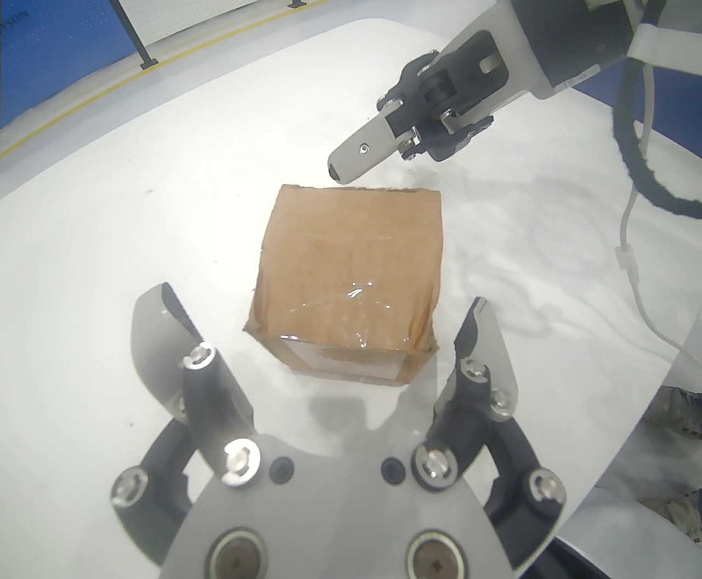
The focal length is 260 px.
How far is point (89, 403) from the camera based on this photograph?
0.174 metres

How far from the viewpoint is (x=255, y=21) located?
2208 mm

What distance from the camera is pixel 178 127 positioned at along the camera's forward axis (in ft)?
1.090

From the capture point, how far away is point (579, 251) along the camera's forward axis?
0.632 feet

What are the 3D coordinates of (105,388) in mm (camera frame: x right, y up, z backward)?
(-169, -71, -179)

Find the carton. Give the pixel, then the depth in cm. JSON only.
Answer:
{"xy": [351, 274], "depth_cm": 10.7}

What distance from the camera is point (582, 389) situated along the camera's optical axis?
0.150m

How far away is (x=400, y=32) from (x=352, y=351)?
54.2 centimetres

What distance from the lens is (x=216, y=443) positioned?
0.061 m

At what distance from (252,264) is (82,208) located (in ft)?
0.767

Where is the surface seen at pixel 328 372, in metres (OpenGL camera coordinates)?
(-0.007, -0.051, -0.161)

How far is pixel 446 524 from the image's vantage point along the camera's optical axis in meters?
0.049

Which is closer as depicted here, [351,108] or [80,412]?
[80,412]

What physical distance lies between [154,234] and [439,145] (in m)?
0.254

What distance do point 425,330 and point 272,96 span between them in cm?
39.0

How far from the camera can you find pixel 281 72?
375 millimetres

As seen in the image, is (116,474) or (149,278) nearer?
(116,474)

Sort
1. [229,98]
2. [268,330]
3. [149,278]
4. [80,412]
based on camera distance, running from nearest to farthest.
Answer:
[268,330]
[80,412]
[149,278]
[229,98]
